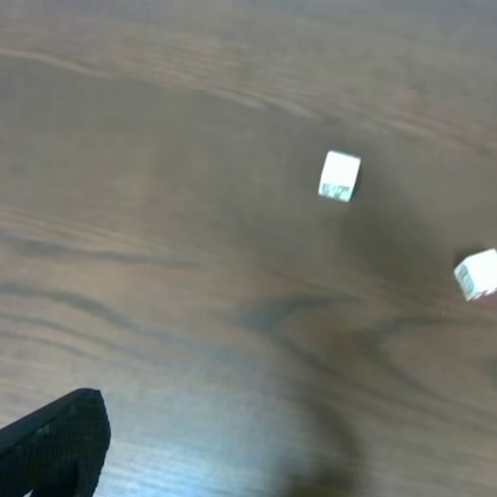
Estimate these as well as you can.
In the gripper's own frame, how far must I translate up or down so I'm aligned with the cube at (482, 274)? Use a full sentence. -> In gripper coordinates, the vertical correction needed to align with the cube at (482, 274) is 11.3 centimeters down.
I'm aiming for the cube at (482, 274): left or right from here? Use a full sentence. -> In this image, the cube at (482, 274) sits on the gripper's right.
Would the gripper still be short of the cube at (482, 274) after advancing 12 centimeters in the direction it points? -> Yes.
